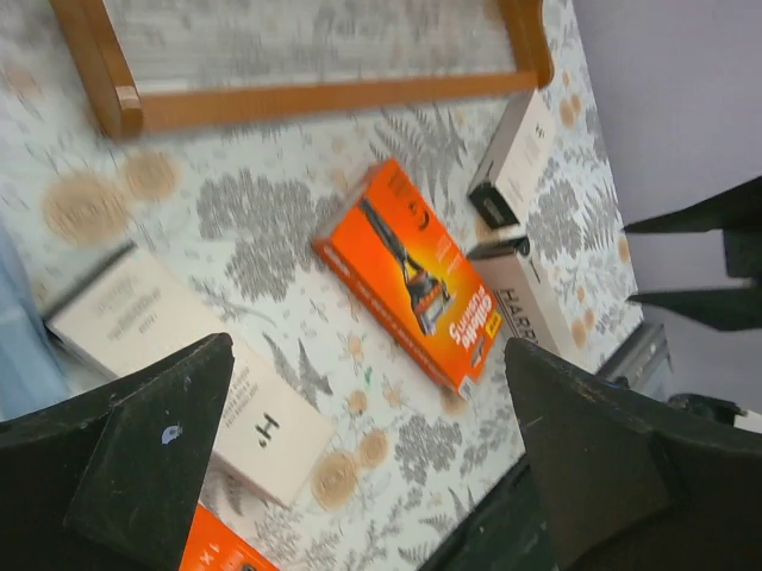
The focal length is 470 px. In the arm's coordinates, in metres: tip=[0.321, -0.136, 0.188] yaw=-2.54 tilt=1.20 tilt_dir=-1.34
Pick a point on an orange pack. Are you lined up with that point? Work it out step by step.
Orange pack: at (387, 244)
Spot straight below the gripper: (178, 357)
Offset right in the picture: about 0.142 m
Offset up in the picture: about 0.089 m
Picture right, in the arm's axes = (cos(yaw), sin(yaw)) = (cos(-2.54), sin(-2.54)) = (-0.824, -0.566)
Picture up, in the arm's axes = (-sin(yaw), cos(yaw)) = (0.566, -0.824)
Move = offset right * picture right + offset up * picture up = 0.142 * (-0.824, -0.566) + 0.089 * (0.566, -0.824) = (-0.067, -0.154) m
Goal = tip + move = (0.321, -0.136) + (-0.067, -0.154) = (0.254, -0.290) m
Distance to move = sqrt((-0.067)^2 + (-0.154)^2) = 0.168 m
Lined up (within 0.02 m)? 0.168 >= 0.02, so no
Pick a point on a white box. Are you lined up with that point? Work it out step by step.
White box: at (504, 184)
Spot straight below the gripper: (178, 357)
Offset right in the picture: about 0.286 m
Offset up in the picture: about 0.173 m
Picture right, in the arm's axes = (cos(yaw), sin(yaw)) = (cos(-2.54), sin(-2.54)) = (-0.824, -0.566)
Picture up, in the arm's axes = (-sin(yaw), cos(yaw)) = (0.566, -0.824)
Move = offset right * picture right + offset up * picture up = 0.286 * (-0.824, -0.566) + 0.173 * (0.566, -0.824) = (-0.138, -0.304) m
Goal = tip + move = (0.321, -0.136) + (-0.138, -0.304) = (0.183, -0.440) m
Distance to move = sqrt((-0.138)^2 + (-0.304)^2) = 0.334 m
Lined up (within 0.02 m)? 0.334 >= 0.02, so no
